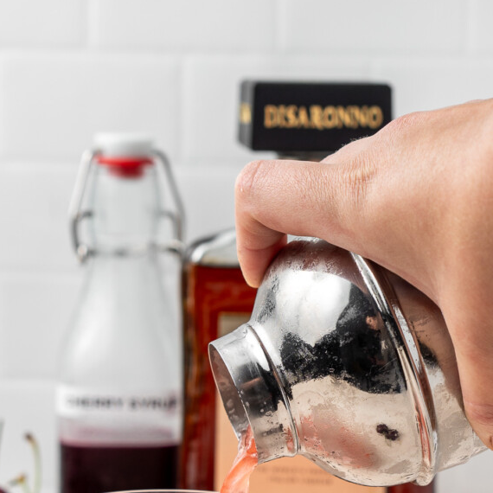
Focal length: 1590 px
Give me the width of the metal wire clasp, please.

~5 cm.

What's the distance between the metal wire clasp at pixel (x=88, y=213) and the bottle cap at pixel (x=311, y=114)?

~12 cm.

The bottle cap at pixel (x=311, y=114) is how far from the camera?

~66 cm.

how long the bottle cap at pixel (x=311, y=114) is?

~6 cm.

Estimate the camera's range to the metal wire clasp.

~72 cm.

